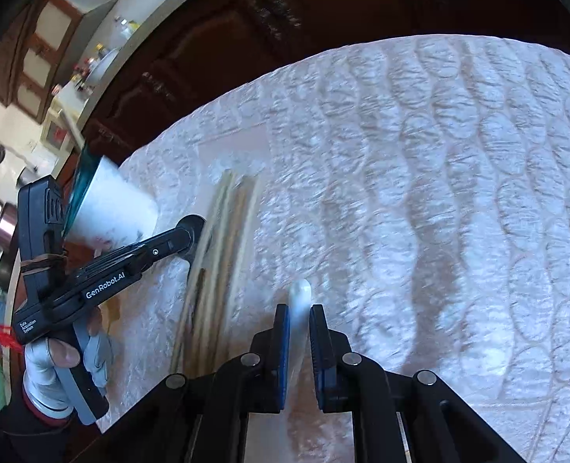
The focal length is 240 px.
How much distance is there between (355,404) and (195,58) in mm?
759

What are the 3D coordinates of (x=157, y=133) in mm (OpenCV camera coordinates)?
(-490, -386, 790)

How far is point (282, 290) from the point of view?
15.0 cm

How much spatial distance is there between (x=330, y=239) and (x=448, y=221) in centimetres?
7.3

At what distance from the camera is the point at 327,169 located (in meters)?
0.17

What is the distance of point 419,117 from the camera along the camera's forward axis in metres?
0.13

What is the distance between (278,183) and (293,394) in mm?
151

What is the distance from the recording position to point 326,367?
7.0 cm

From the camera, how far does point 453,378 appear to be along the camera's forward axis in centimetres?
7.6

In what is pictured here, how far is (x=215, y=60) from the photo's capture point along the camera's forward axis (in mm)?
525

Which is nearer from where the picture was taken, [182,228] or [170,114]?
[182,228]

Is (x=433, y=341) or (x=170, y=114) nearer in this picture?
(x=433, y=341)

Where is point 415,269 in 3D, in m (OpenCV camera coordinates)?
(0.069, 0.019, 0.114)

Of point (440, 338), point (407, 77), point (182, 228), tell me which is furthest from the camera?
point (182, 228)

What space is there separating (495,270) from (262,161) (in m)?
0.19

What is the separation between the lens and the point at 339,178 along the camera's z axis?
16.3 cm

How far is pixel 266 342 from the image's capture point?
8.9cm
